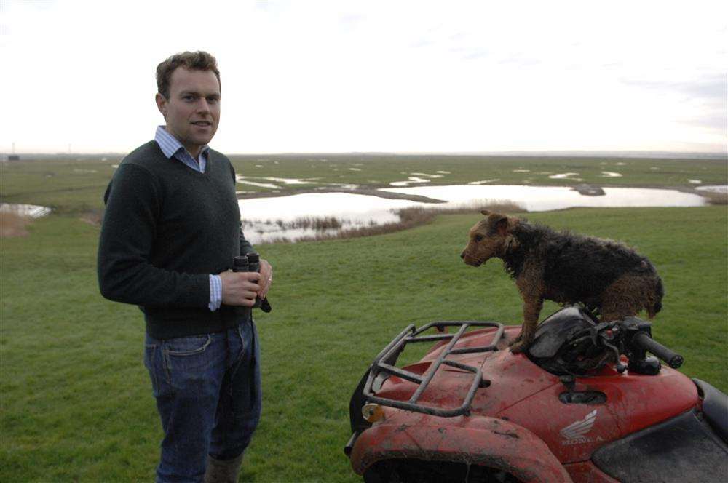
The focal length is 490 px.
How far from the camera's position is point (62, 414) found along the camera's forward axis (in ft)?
19.9

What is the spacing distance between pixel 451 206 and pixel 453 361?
29969mm

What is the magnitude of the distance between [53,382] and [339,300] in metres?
5.71

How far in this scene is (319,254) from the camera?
659 inches

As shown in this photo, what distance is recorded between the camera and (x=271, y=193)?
4575cm

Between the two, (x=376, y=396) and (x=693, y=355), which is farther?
(x=693, y=355)

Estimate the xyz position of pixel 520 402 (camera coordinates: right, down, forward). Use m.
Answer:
(0.84, 0.86, 2.64)

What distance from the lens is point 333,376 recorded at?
6719 mm

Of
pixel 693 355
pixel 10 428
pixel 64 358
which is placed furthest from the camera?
pixel 64 358

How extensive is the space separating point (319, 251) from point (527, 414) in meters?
15.4

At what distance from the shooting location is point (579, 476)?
2459 mm

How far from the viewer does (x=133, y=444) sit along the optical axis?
5297mm

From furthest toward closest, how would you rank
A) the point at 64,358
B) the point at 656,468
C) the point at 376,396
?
the point at 64,358 > the point at 376,396 > the point at 656,468

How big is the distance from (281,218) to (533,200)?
1908cm

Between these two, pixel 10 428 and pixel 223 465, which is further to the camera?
pixel 10 428

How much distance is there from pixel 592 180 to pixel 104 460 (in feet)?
207

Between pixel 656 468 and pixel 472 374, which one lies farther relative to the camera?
pixel 472 374

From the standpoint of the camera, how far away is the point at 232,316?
2.98 meters

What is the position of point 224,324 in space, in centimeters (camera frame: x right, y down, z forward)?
(-83, 49, 293)

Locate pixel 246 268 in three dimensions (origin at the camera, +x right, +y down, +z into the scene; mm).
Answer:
(-691, 161, 2898)

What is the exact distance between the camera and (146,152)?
269 centimetres

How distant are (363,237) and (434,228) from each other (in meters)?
3.08

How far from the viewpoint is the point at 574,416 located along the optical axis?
2520mm
